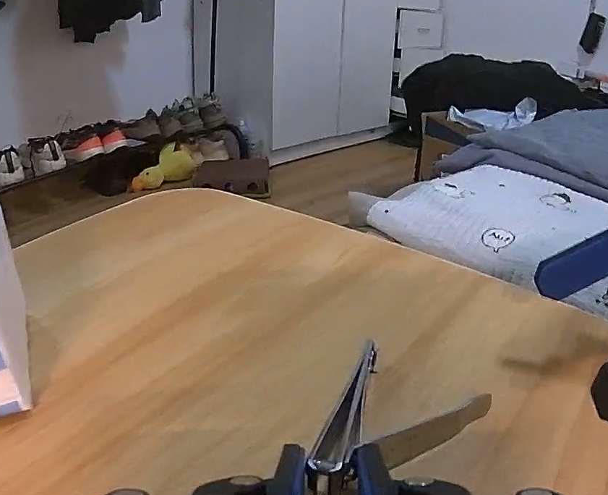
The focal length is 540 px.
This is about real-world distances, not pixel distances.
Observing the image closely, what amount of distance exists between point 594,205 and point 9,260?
659mm

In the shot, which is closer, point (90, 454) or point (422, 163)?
point (90, 454)

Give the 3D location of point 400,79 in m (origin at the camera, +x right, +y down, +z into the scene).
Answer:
(0.441, -0.796, 2.395)

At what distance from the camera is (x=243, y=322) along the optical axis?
0.771ft

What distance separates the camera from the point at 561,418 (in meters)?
0.180

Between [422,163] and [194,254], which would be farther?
[422,163]

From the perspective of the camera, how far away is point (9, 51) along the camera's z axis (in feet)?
5.035

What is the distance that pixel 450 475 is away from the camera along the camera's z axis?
15.8 cm

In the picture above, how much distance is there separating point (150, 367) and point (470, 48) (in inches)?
103.86

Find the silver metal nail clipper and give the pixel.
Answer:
(348, 415)

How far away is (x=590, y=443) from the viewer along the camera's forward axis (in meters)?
0.167

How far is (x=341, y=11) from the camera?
2.006m

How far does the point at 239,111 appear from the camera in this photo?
204.3cm

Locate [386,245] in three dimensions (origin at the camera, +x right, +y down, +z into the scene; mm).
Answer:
(48, -1, 308)

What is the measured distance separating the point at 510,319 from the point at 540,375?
44mm

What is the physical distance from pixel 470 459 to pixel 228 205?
0.245 m

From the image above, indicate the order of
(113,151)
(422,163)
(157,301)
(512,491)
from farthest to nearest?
(113,151), (422,163), (157,301), (512,491)

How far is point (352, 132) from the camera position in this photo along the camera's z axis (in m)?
2.290
